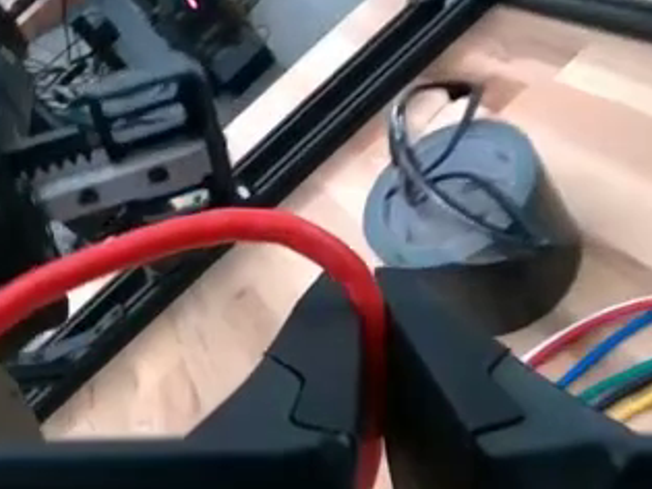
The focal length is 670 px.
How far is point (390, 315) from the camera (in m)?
0.09
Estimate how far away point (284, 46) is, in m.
2.75
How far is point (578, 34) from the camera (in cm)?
51.1
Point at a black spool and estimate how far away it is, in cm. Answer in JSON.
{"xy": [499, 270], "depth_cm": 33.4}
